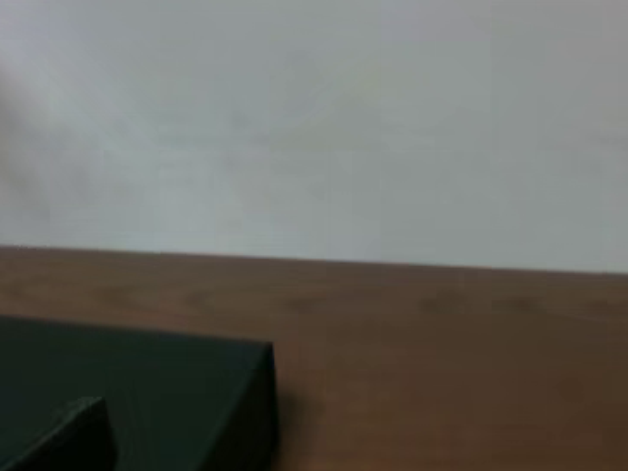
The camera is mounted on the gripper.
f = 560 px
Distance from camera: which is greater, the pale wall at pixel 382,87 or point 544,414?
pale wall at pixel 382,87
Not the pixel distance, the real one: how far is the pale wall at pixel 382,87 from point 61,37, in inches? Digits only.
13.6
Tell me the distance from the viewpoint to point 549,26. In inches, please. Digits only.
20.5
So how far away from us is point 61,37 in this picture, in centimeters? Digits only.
62.6
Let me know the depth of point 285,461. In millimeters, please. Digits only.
370
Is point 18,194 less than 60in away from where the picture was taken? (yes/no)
yes
